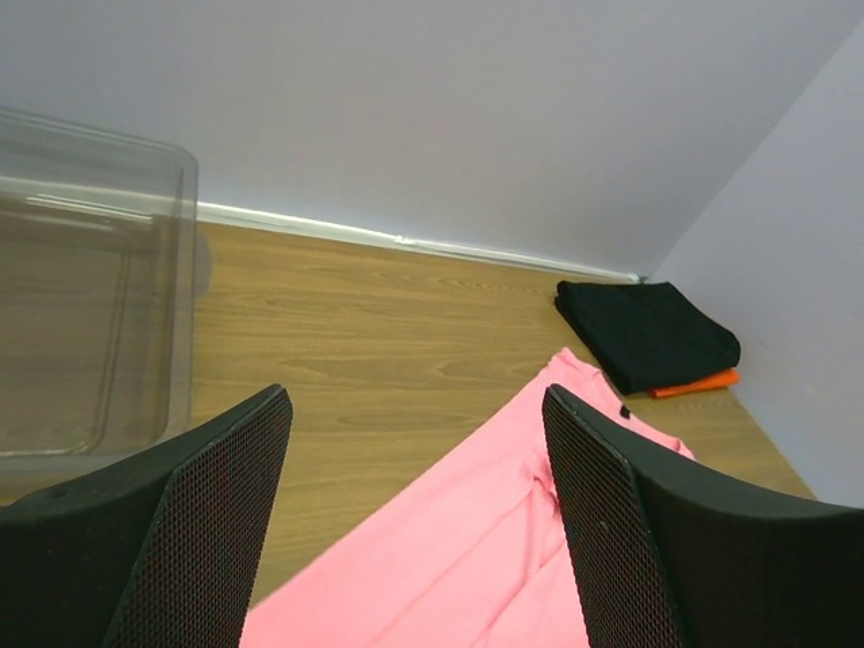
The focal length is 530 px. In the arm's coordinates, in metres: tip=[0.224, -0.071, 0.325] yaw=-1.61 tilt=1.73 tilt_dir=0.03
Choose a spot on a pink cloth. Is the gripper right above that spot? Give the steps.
Pink cloth: pixel (461, 566)
Going straight down, the gripper lands: below the picture
Offset right in the picture ≈ 0.159 m
Offset up in the picture ≈ 0.116 m
Picture right, in the arm's axes = (cos(yaw), sin(yaw)) = (cos(-1.61), sin(-1.61)) = (-0.039, -0.999)
Picture up, in the arm's axes = (-sin(yaw), cos(yaw)) = (0.999, -0.039)
Move = offset right × picture right + offset up × picture up = 0.159 × (-0.039, -0.999) + 0.116 × (0.999, -0.039) = (0.110, -0.163) m
Goal = tip + move = (0.224, -0.071) + (0.110, -0.163) = (0.334, -0.234) m
Distance to move = √(0.110² + (-0.163)²) = 0.197 m
Lined up (within 0.02 m)? 0.197 ≥ 0.02, so no
